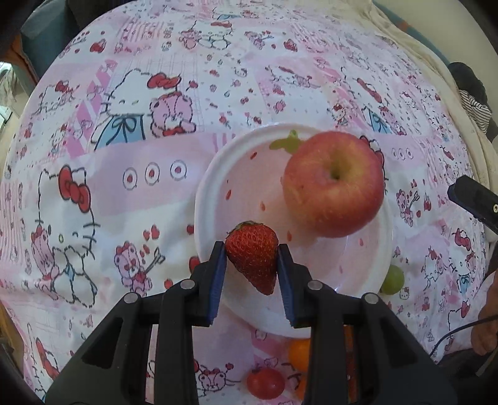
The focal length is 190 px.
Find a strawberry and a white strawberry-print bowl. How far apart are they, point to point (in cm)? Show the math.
Strawberry: pixel (253, 253), depth ~ 10.5 cm
White strawberry-print bowl: pixel (212, 187), depth ~ 14.6 cm
Difference in the image plane ~ 5.1 cm
Depth difference = 14.6 - 10.5 = 4.1 cm
Straight-line distance = sqrt(difference in the image plane**2 + depth difference**2) = sqrt(5.1**2 + 4.1**2) = 6.5 cm
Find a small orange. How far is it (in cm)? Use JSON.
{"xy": [299, 351], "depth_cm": 11.4}
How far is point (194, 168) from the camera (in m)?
0.155
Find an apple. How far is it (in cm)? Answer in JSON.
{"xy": [334, 182], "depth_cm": 11.4}
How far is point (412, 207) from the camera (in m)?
0.200
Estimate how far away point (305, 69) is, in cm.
23.7
